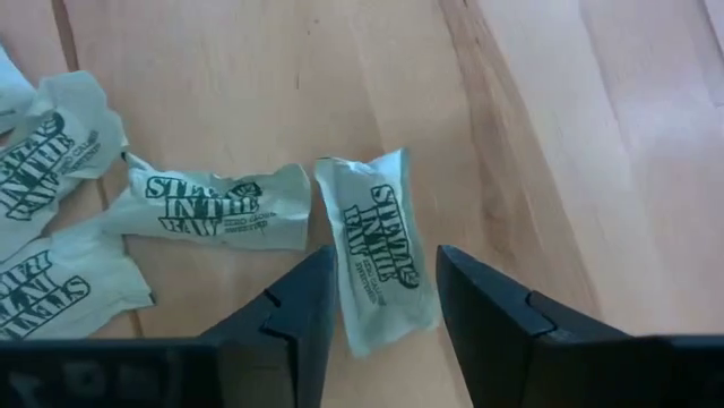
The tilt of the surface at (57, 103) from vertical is 79 degrees.
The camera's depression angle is 80 degrees.
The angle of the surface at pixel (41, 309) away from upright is 82 degrees.
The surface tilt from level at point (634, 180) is 0 degrees.
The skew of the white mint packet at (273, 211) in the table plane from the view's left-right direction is 3 degrees.
